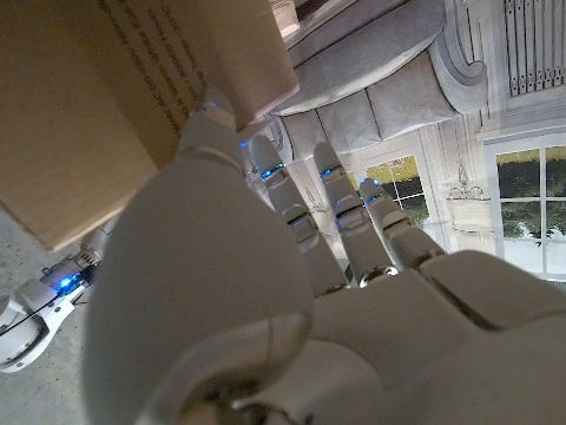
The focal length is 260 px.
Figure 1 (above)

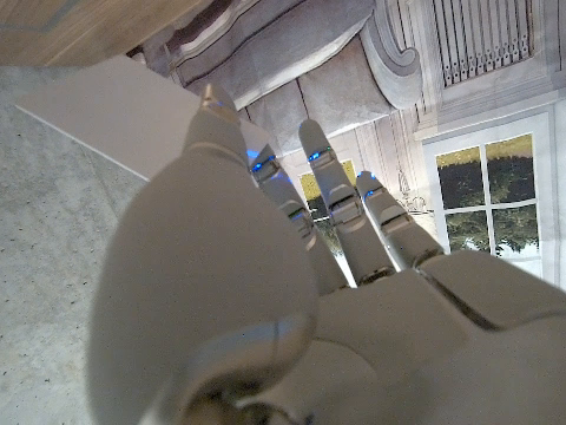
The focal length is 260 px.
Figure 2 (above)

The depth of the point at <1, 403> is sixty-nine centimetres.
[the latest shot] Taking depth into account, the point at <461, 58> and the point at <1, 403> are one hundred twenty-eight centimetres apart.
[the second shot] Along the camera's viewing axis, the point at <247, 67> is seventy-one centimetres out.
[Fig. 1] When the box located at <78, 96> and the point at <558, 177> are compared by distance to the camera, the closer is the box located at <78, 96>.
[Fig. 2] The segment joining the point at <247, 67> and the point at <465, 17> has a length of forty-nine centimetres.
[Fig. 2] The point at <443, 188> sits fifty-eight centimetres from the camera.
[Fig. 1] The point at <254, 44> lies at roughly fifteen centimetres from the camera.
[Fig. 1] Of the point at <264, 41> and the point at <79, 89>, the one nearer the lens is the point at <79, 89>.
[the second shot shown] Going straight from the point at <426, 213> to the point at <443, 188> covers seven centimetres.
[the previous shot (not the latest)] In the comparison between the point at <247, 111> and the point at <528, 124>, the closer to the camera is the point at <247, 111>.
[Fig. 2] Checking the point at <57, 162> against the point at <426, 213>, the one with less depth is the point at <426, 213>.
